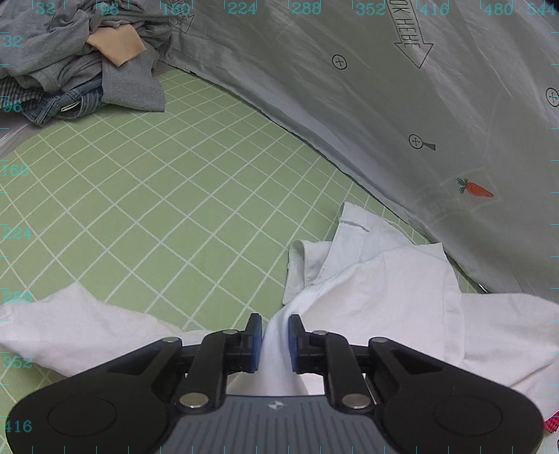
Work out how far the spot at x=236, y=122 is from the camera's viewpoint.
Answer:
43.6 cm
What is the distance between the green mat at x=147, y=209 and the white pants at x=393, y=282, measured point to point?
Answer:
29.0 cm
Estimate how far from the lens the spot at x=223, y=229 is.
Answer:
30.7 cm
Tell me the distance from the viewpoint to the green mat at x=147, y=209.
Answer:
28.1 cm
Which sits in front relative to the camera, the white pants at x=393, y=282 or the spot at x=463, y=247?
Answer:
The white pants at x=393, y=282
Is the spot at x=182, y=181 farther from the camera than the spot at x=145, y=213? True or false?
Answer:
True
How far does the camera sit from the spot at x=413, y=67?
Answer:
32.0 cm
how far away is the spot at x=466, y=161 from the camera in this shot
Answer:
36.8 cm
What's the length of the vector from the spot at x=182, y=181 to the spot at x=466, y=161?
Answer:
43.2 cm
